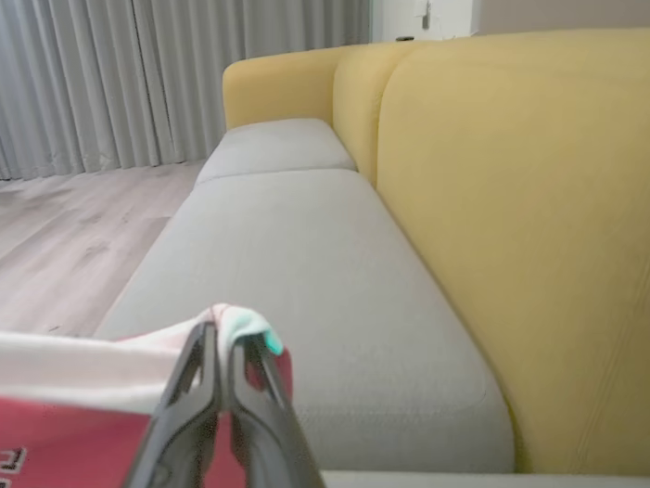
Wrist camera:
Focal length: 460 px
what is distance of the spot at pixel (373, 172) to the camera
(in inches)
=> Close to 60.9 inches.
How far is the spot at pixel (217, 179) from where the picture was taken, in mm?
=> Somewhere near 1492 millimetres.
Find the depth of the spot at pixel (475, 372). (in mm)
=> I'd say 587 millimetres.
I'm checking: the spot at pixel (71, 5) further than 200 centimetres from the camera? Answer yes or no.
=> Yes
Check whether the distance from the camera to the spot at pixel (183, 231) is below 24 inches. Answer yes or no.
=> No
